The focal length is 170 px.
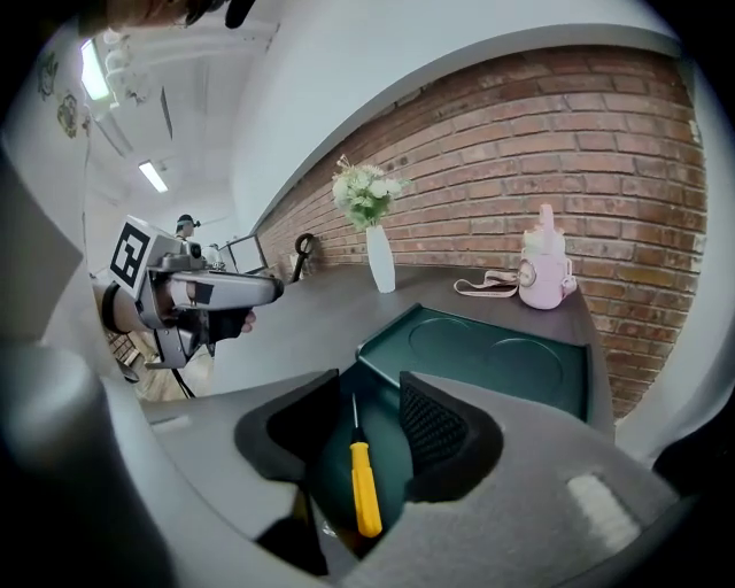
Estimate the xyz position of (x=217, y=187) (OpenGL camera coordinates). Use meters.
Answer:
(-3.356, 2.234, -2.818)

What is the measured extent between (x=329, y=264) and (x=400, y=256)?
0.683 m

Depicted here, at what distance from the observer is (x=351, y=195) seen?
0.385 m

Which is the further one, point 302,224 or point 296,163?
point 302,224

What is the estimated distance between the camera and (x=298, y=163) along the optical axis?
0.859m

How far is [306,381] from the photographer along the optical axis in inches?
3.48

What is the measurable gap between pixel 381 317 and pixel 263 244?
312.2 centimetres

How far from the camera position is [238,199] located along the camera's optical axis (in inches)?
100.91

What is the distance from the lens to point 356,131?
65.3 cm

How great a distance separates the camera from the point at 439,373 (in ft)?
0.527

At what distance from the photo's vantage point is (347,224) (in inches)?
38.47

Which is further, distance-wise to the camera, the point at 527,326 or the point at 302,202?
the point at 302,202

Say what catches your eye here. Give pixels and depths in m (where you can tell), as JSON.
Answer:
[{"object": "box", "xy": [494, 362], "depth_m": 0.150}, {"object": "screwdriver", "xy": [364, 486]}]

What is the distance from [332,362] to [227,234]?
4.461 m

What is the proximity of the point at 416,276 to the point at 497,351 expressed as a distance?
1.595ft

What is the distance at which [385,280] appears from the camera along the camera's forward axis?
0.539 metres

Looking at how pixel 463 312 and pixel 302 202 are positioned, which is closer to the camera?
pixel 463 312

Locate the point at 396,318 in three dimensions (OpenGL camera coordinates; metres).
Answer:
(0.043, -0.046, -0.257)
